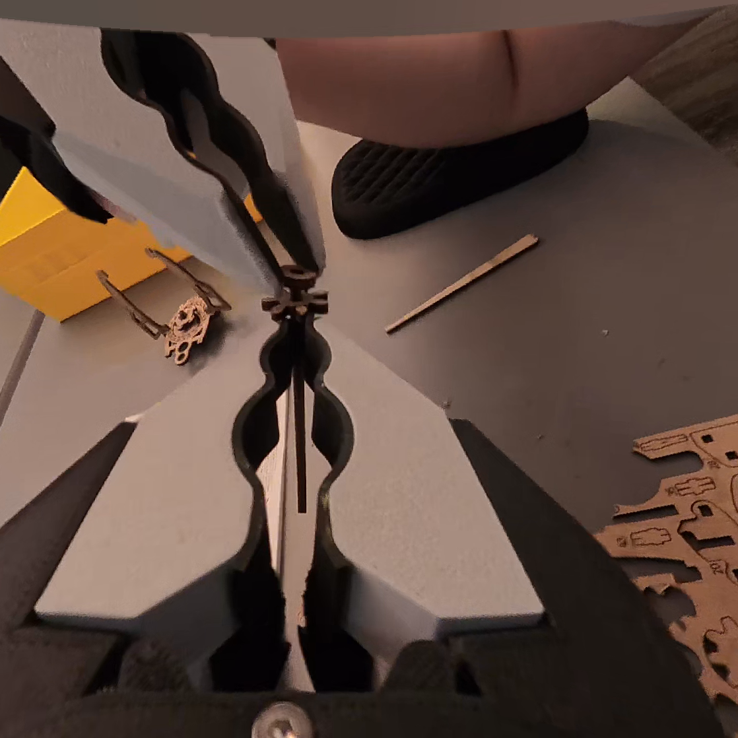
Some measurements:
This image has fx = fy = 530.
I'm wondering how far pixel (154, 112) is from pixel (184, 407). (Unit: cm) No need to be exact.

roughly 8 cm

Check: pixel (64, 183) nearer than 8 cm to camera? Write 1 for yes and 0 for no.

0

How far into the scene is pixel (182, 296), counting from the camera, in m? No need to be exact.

roughly 0.46 m

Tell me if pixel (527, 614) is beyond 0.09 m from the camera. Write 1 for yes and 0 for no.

0

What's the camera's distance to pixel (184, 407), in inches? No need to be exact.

roughly 4 in

